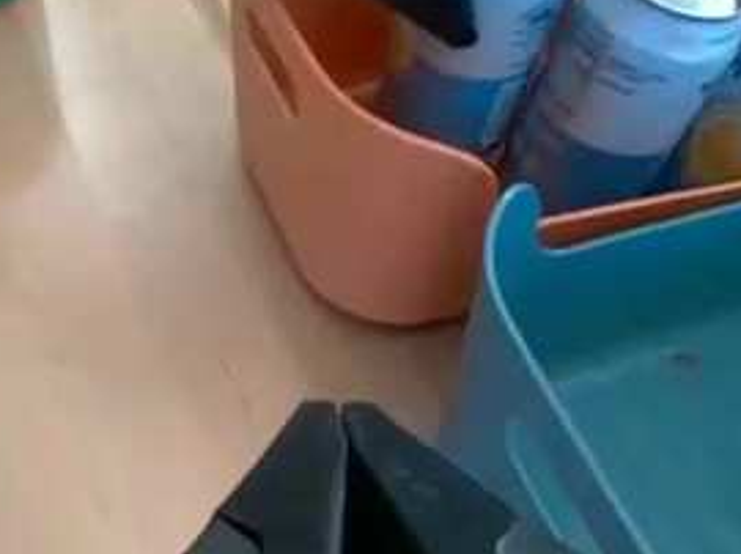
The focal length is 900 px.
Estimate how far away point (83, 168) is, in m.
0.418
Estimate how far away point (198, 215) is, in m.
0.406
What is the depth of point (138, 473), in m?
0.329
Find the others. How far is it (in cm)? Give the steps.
Pixel: (654, 20)
Edges: (551, 44), (695, 113)
Apparent span = sqrt((695 - 551)**2 + (113 - 44)**2) = 160 px
Real span ~ 6.3 cm
Depth = focal length * real span / apparent span = 900 * 6.3 / 160 = 35.4 cm
